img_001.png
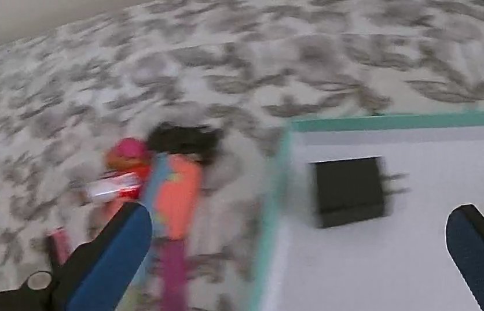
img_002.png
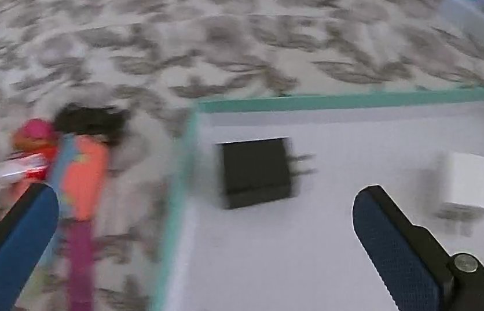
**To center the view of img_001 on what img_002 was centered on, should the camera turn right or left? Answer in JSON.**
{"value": "right"}

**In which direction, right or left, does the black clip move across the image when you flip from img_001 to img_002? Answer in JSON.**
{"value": "left"}

